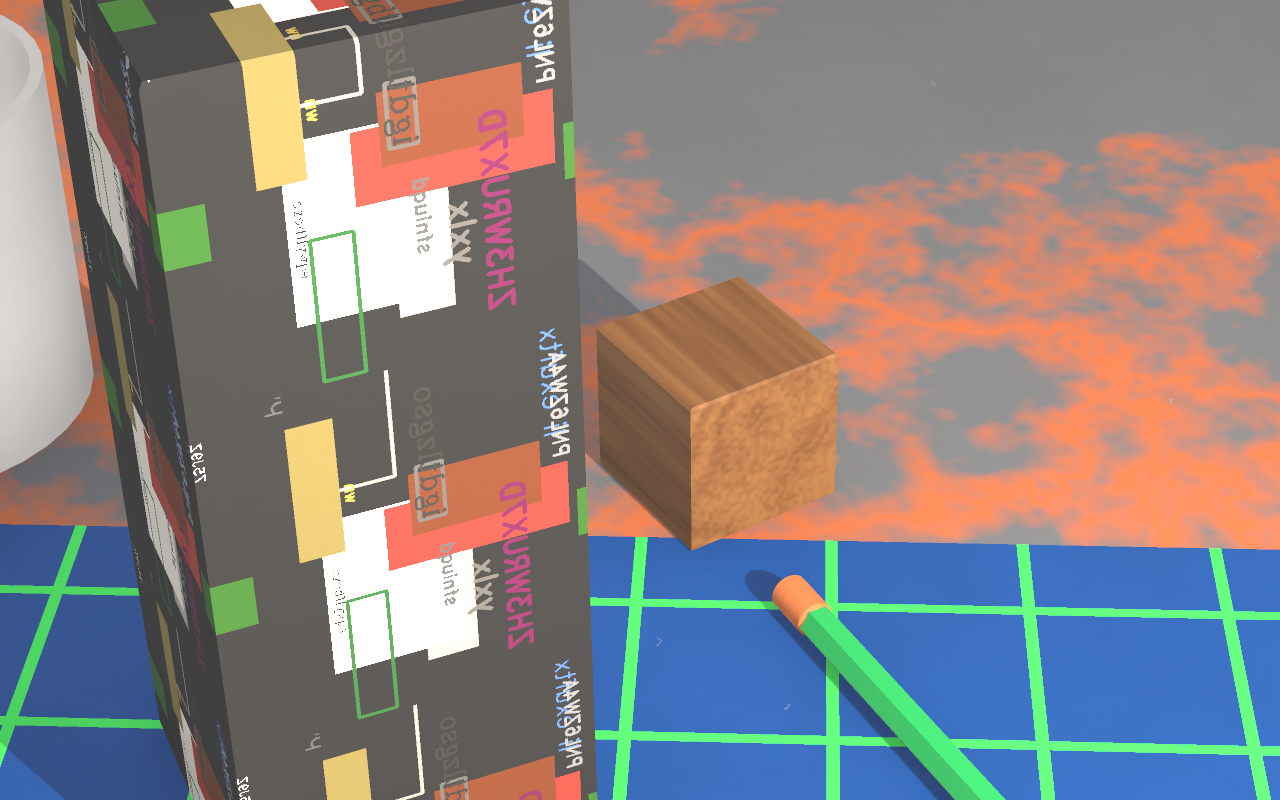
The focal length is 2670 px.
Query: How far off is point (783, 561) from whoever took this picture? Measure in cm. Roughly is fine. Leave out the unit.
Result: 61
Query: distance point (231, 10) and the block at (717, 411)
Measure in cm. Roughly is fine. Leave out the unit.
Result: 20
Query: the camera and the block at (717, 411) more than 30 cm apart?
Result: Yes.
Query: Could you estimate how far point (572, 335) is from the camera? Measure in cm. Roughly is fine. Leave out the unit.
Result: 45
